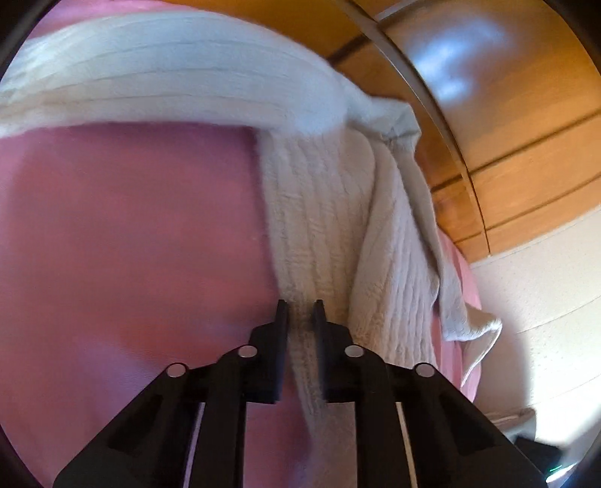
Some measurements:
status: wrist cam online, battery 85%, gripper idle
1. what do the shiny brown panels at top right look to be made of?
Varnished wood
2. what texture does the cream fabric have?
Ribbed, with raised lines
3. Is the camera more than 6 centimeters away from the cream knit sweater at (322, 232)? (yes/no)
yes
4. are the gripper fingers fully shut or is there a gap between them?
There is a gap between the fingers.
5. Tell me which of the spot at (433, 112) and the spot at (361, 382) is more distant from the lens. Reply in plain English.
That's the spot at (433, 112).
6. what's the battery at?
85%
7. Please tell me the depth of the spot at (478, 204) as seen from the camera. Reply in plain English.
Roughly 48.7 centimeters.
